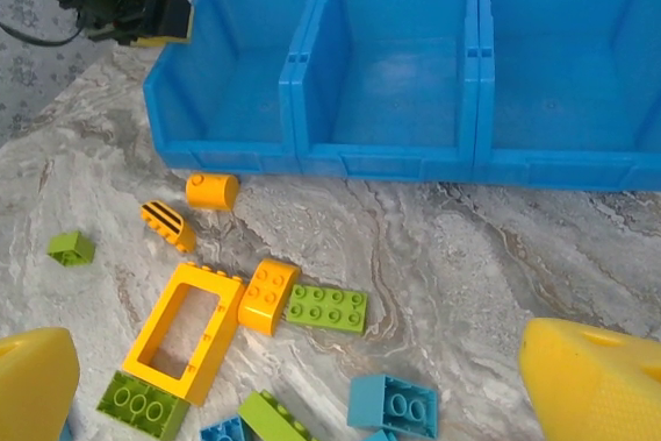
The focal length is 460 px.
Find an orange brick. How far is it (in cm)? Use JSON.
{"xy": [266, 294], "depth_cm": 37.7}
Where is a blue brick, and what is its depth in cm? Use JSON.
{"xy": [390, 404], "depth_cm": 29.7}
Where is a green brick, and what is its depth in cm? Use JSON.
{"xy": [153, 411], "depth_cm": 34.5}
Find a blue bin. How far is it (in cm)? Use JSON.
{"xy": [572, 111], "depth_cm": 43.1}
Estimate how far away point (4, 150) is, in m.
0.614
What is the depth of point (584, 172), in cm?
35.0
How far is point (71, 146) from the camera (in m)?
0.586
